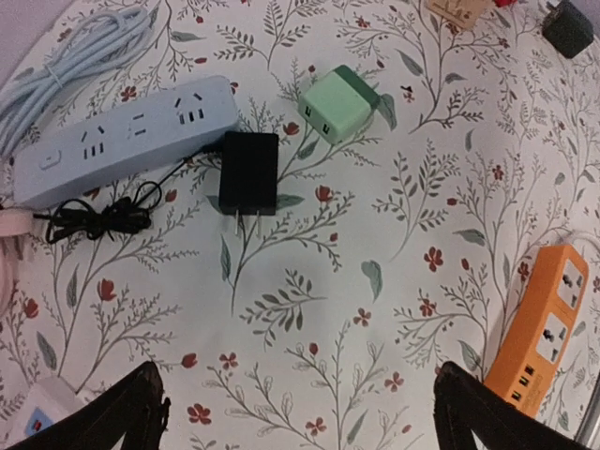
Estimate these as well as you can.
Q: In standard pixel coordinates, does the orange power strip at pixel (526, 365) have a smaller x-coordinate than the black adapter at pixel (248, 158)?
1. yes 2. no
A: 2
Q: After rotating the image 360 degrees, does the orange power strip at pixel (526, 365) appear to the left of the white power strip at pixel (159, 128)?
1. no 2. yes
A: 1
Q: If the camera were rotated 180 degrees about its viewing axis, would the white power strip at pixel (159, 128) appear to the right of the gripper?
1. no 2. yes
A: 2
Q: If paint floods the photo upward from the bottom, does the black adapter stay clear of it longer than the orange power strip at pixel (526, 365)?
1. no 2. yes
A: 2
